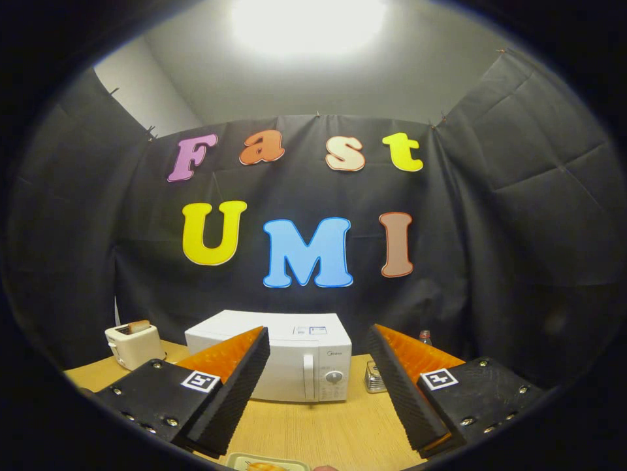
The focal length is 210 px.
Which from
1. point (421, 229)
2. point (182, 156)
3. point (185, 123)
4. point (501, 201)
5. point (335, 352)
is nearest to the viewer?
point (335, 352)

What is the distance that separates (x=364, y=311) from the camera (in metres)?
0.754

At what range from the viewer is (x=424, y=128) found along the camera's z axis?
955 millimetres

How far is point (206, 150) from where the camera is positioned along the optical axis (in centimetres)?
94.1

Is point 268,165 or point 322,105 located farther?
point 322,105

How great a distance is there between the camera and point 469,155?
0.691 m

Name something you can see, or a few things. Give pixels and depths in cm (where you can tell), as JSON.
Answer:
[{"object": "brownish slice", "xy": [138, 326]}, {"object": "vertical handle", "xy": [309, 376], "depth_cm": 37.0}, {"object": "wooden desk", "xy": [321, 428]}, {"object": "red cap", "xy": [424, 338]}]

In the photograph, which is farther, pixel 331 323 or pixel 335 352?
pixel 331 323

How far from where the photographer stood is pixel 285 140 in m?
0.938

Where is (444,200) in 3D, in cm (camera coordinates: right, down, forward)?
(58.6, -18.7, 82.4)

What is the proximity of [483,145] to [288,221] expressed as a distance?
0.904m

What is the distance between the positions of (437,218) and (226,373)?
0.945 meters

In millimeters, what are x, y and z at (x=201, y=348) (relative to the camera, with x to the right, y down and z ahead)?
(-269, 299, 386)

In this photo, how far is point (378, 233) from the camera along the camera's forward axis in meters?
0.818

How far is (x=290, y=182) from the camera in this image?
88.0 centimetres

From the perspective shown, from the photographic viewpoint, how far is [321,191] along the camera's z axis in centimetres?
86.9

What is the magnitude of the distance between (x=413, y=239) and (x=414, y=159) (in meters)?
0.459

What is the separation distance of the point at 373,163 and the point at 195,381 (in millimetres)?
1004
